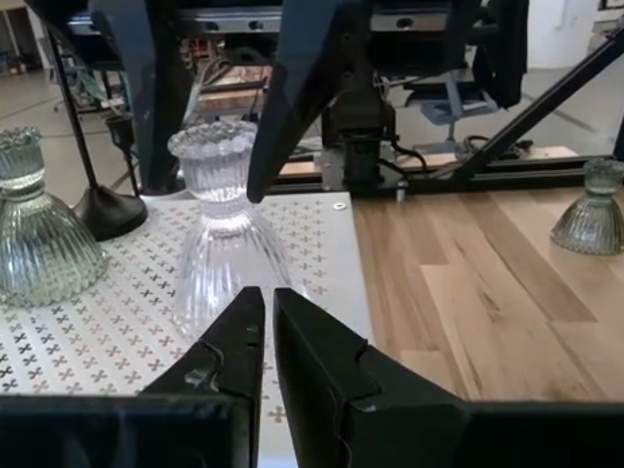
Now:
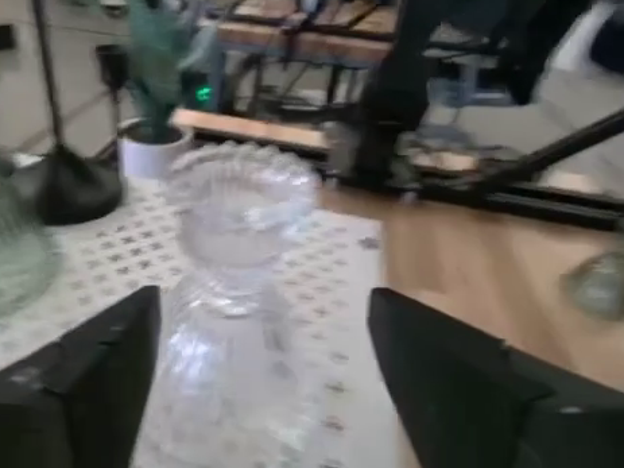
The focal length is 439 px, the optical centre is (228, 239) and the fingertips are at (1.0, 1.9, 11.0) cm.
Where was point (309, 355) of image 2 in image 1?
[300, 276]
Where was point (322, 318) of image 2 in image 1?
[306, 256]
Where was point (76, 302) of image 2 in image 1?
[124, 279]
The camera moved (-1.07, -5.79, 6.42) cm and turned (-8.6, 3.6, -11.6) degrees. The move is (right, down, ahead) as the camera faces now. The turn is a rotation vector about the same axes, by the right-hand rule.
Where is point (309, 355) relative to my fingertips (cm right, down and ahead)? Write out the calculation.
In image 1: (300, 276)
Lens distortion: small
Corrected for the turn = (300, 276) rotated by (8.6, -3.6, 11.6) degrees = (270, 221)
Disparity in y = 221 - 355 = -134 px
Pixels from centre = 221 - 239 = -18 px
Depth = (focal length * move down - pixels from centre * move ahead) / disparity = (439 * (-5.79) - (-18) * 6.42) / (-134) = (-2541.81 - (-115.56)) / (-134) = -2426.25 / (-134) = 18.1 cm
Right of the camera = (x - centre x) * depth / focal length = (309 - 228) * 18.1 / 439 = 3.3 cm
Down from the camera = (y - centre y) * depth / focal length = (355 - 239) * 18.1 / 439 = 4.8 cm
Offset = (right, down, depth) - fingertips = (3.3, 4.8, 18.1) - (1.0, 1.9, 11.0) = (2.3, 2.9, 7.1) cm
Between the fingers? no
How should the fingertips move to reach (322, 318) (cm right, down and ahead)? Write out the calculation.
In image 1: (306, 256)
Lens distortion: small
Corrected for the turn = (306, 256) rotated by (8.6, -3.6, 11.6) degrees = (280, 203)
Disparity in y = 203 - 318 = -115 px
Pixels from centre = 203 - 239 = -36 px
Depth = (focal length * move down - pixels from centre * move ahead) / disparity = (439 * (-5.79) - (-36) * 6.42) / (-115) = (-2541.81 - (-231.12)) / (-115) = -2310.69 / (-115) = 20.1 cm
Right of the camera = (x - centre x) * depth / focal length = (322 - 228) * 20.1 / 439 = 4.3 cm
Down from the camera = (y - centre y) * depth / focal length = (318 - 239) * 20.1 / 439 = 3.6 cm
Offset = (right, down, depth) - fingertips = (4.3, 3.6, 20.1) - (1.0, 1.9, 11.0) = (3.3, 1.7, 9.1) cm
Between the fingers? no
